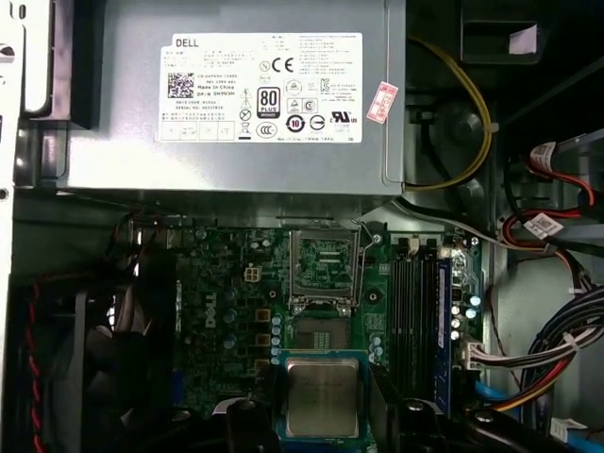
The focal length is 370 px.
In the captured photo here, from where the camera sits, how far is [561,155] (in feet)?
0.711

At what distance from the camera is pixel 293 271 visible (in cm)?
27.9

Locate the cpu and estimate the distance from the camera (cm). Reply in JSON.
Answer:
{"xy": [321, 397], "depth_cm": 15.0}

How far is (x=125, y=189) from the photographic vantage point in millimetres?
144

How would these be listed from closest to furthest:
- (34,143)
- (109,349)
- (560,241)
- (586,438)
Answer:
(34,143)
(109,349)
(560,241)
(586,438)

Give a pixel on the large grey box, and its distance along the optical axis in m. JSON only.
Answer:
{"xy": [124, 94], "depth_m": 0.143}

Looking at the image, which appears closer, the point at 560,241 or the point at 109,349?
the point at 109,349

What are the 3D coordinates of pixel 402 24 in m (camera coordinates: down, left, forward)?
(-0.079, -0.038, 0.141)

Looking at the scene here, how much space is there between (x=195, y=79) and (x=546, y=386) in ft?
0.825

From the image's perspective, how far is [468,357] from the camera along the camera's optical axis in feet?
0.824

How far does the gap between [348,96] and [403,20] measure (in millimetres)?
36

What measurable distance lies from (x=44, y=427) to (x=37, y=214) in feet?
0.260

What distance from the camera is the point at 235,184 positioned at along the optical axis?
142 millimetres

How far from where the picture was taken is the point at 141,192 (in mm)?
152

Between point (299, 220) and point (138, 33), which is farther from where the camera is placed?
point (299, 220)

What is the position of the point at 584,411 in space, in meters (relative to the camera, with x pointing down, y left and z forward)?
(0.137, -0.215, 0.281)

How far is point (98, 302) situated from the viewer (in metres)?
0.152

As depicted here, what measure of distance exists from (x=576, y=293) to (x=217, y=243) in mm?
243

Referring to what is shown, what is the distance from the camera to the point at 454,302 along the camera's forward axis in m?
0.269
